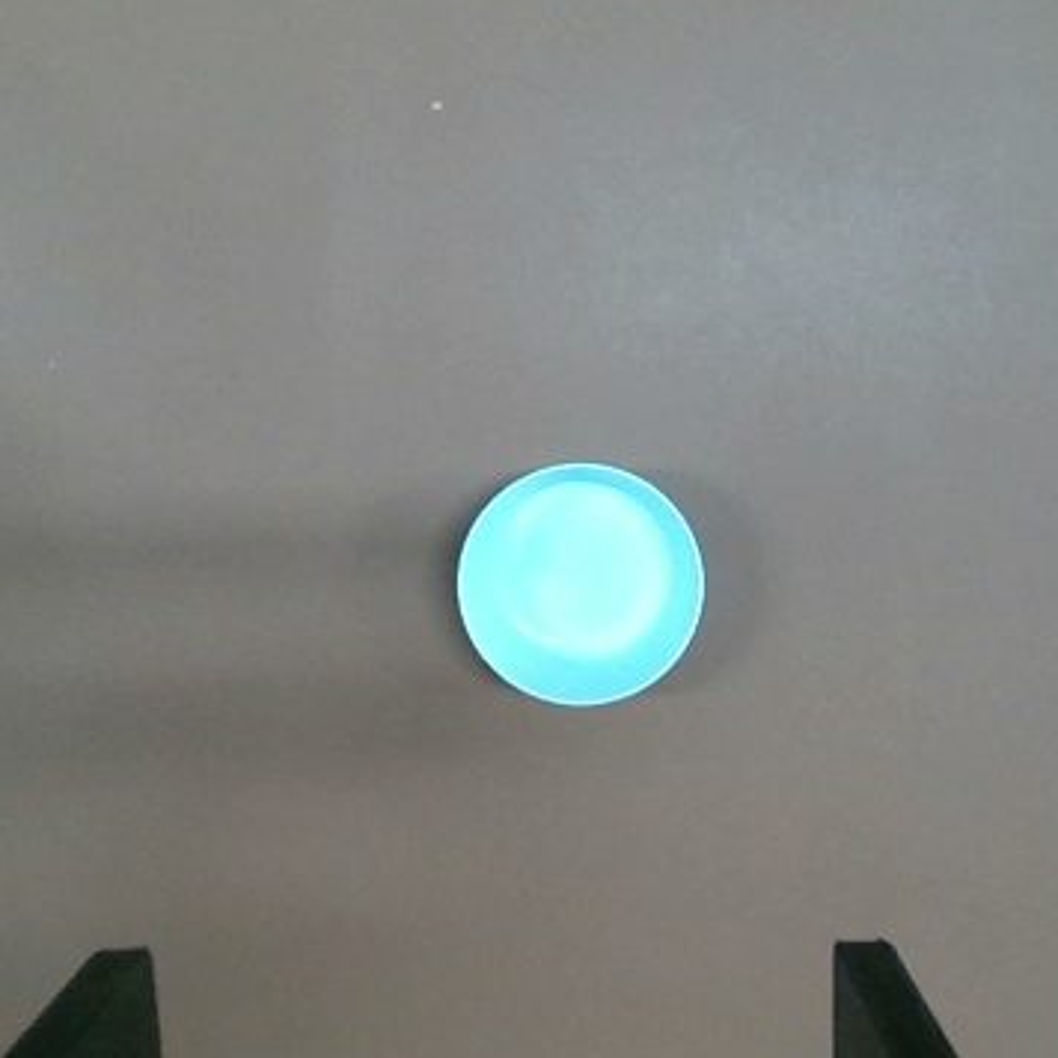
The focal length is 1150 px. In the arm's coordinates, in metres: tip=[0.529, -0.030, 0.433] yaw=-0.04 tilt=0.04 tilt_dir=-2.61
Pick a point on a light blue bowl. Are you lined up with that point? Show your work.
Light blue bowl: pixel (581, 563)
Going straight down, the gripper lands at: (571, 545)
Gap right in the picture ≈ 0.004 m
Gap up in the picture ≈ -0.009 m
Picture right, in the arm's axes = (cos(yaw), sin(yaw)) = (cos(-0.04), sin(-0.04)) = (0.999, -0.040)
Picture up, in the arm's axes = (-sin(yaw), cos(yaw)) = (0.040, 0.999)
Move = gap right * picture right + gap up * picture up = 0.004 * (0.999, -0.040) + (-0.009) * (0.040, 0.999) = (0.004, -0.009) m
Target = tip + move = (0.529, -0.030) + (0.004, -0.009) = (0.533, -0.039) m
Distance to move = sqrt(0.004^2 + (-0.009)^2) = 0.010 m
Lined up (within 0.02 m)? 0.010 < 0.02, so yes
